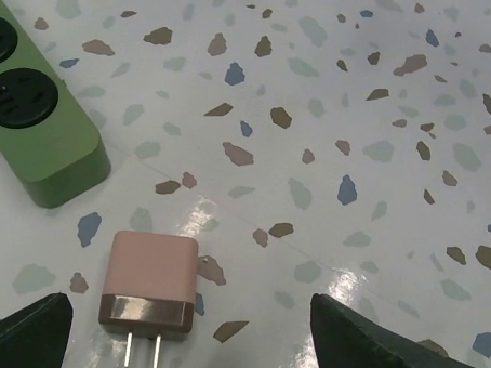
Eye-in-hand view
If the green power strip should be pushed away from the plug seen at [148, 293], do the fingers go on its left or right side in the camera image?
Right
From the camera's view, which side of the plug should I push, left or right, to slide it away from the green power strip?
Left
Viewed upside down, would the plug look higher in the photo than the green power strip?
Yes
